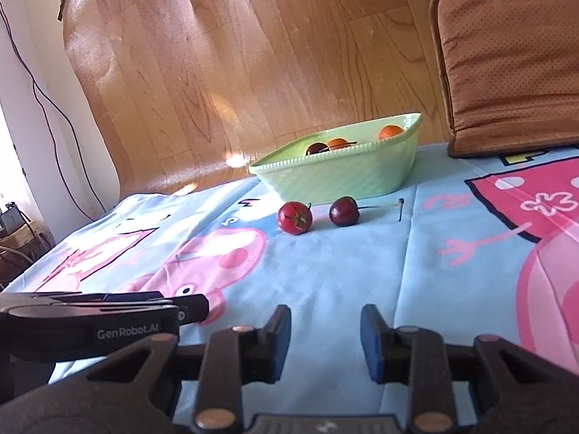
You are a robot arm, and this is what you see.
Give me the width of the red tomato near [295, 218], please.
30 mm
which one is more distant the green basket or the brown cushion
the brown cushion
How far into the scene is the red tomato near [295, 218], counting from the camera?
305 mm
